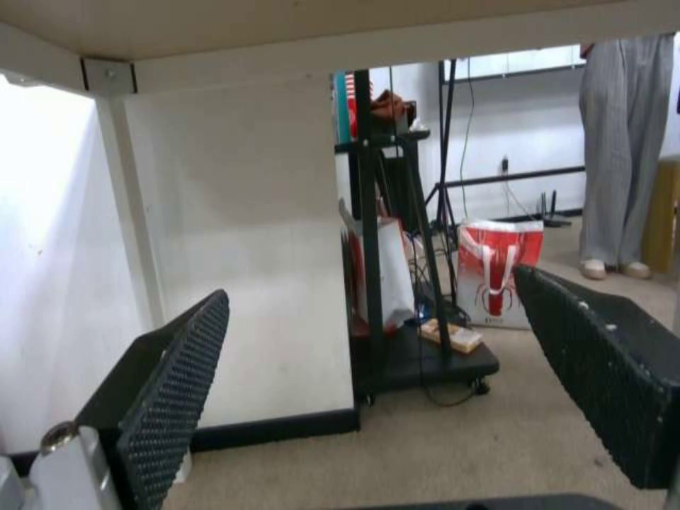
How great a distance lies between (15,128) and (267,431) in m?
0.784

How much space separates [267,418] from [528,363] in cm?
81.7

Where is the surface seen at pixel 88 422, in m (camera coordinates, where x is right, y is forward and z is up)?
(-0.050, 0.067, -0.024)

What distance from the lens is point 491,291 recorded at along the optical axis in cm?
128.8

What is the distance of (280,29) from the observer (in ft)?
1.885

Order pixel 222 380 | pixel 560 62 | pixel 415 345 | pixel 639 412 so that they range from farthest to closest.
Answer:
1. pixel 560 62
2. pixel 415 345
3. pixel 222 380
4. pixel 639 412

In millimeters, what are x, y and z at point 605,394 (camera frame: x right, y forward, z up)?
(59, 78, -22)

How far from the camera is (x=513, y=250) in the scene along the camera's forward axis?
1250mm

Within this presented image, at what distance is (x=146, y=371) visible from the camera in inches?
3.00

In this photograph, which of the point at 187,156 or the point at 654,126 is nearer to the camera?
the point at 187,156

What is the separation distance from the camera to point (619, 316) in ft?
0.266

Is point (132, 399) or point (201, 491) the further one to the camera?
point (201, 491)

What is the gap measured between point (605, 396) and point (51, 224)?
1.034 metres

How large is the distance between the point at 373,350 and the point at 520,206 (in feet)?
8.100

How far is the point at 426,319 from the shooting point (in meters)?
1.241

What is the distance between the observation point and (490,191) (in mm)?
2918

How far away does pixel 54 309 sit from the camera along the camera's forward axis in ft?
2.728

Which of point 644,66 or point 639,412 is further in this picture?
point 644,66

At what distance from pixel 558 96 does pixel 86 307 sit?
329.1 cm

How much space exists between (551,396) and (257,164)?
90.4 cm

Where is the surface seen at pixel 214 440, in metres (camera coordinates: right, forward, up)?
(-0.334, 0.897, -0.350)

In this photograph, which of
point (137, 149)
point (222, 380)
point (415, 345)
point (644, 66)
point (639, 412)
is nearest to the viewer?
point (639, 412)

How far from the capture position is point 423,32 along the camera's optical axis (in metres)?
0.642
